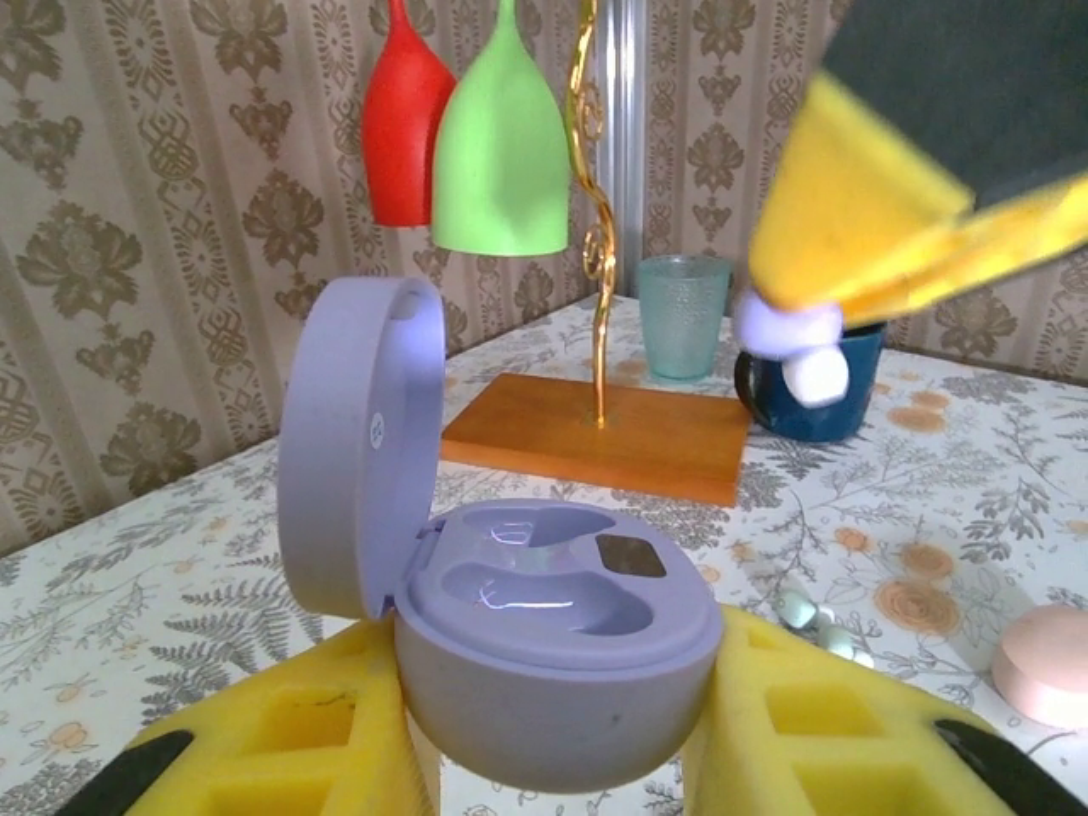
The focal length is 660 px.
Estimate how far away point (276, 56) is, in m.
0.47
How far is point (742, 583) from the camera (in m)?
0.36
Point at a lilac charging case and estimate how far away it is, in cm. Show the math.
Location: (512, 655)
Opposite edges: (294, 368), (663, 760)
Size in the image = √((663 - 294)² + (760 - 368)²) = 538 px
Real size ≈ 5.5 cm
Distance from the camera = focal length · real size / size in the image = 660 · 5.5 / 538 = 6.7 cm
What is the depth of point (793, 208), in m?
0.12
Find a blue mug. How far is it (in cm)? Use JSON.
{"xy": [765, 395], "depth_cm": 48.3}
